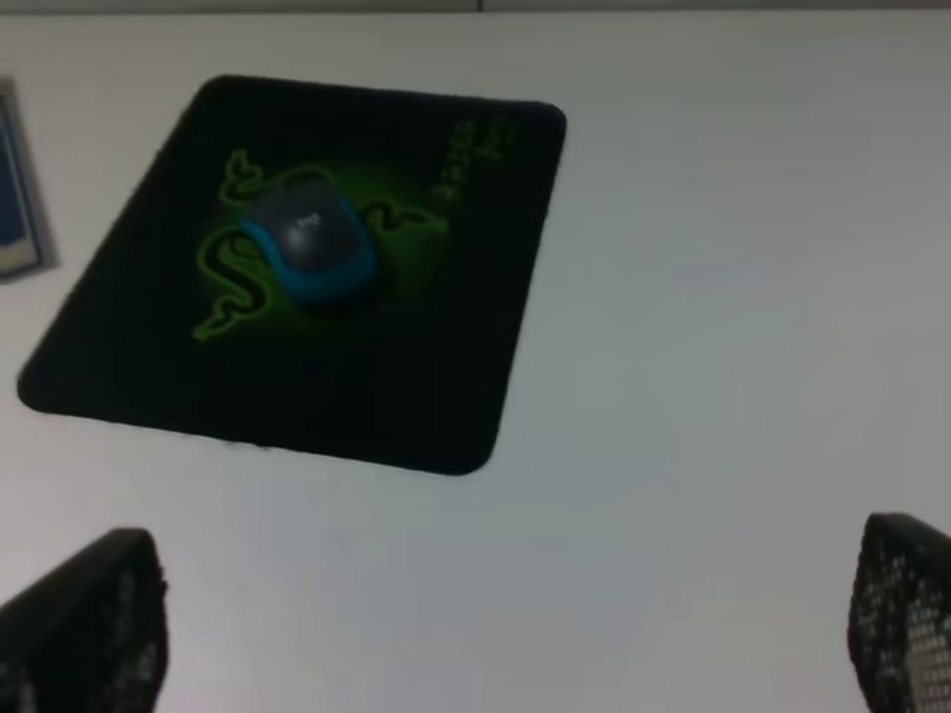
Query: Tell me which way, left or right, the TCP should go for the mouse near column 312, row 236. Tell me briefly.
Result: Relative to the end effector, the mouse near column 312, row 236 falls on the left.
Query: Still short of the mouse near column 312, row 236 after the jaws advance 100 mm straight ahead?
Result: Yes
